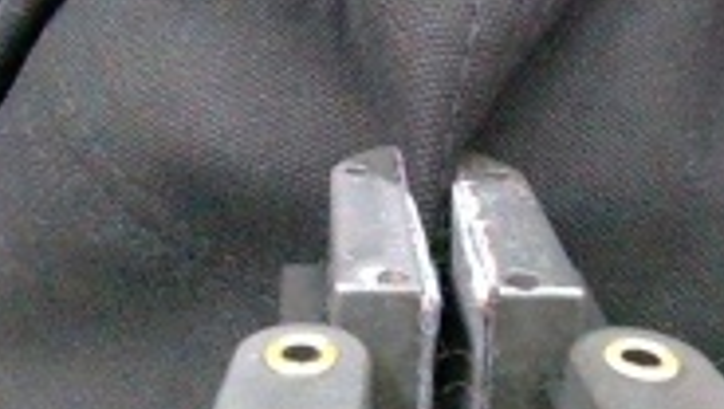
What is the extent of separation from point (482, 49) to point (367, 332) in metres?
0.04

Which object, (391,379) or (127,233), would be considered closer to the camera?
(391,379)

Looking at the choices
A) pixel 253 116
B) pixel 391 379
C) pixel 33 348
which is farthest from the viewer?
pixel 33 348

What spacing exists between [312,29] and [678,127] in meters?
0.05

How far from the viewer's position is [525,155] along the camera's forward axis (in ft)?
0.36

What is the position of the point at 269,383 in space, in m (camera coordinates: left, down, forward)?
(0.007, 0.014, 0.068)

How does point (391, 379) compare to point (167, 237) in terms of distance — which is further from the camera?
point (167, 237)

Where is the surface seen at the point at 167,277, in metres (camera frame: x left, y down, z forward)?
(0.029, 0.011, 0.126)

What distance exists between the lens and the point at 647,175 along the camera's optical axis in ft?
0.37

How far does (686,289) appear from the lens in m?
0.12

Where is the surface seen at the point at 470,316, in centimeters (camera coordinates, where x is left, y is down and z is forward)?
(-1.0, 1.1, 8.4)

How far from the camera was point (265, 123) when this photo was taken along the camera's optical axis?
0.370 feet

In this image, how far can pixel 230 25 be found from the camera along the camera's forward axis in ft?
0.39

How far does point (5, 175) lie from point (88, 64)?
26mm

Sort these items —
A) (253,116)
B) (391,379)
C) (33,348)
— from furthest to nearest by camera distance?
1. (33,348)
2. (253,116)
3. (391,379)

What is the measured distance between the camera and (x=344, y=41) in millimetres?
110

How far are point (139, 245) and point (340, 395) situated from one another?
0.07 m

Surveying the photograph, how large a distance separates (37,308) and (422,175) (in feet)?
0.25

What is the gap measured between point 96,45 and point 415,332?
0.245 ft

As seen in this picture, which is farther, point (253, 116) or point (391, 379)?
point (253, 116)

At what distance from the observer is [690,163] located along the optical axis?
116mm

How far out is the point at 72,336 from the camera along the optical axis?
0.14 metres

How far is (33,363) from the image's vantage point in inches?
5.72
